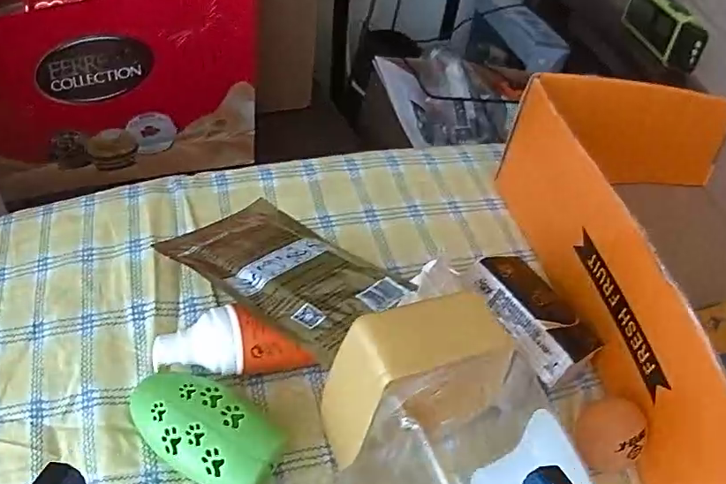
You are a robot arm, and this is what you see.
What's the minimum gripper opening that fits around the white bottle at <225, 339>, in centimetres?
Roughly 3.2 centimetres.
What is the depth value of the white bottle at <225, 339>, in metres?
0.242 metres or so.
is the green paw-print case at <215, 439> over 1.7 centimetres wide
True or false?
True.
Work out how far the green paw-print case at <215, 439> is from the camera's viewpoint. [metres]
Around 0.220 metres.
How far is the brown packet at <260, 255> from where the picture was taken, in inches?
Around 11.1 inches.
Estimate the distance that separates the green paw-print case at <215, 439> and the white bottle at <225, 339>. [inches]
About 1.8 inches.
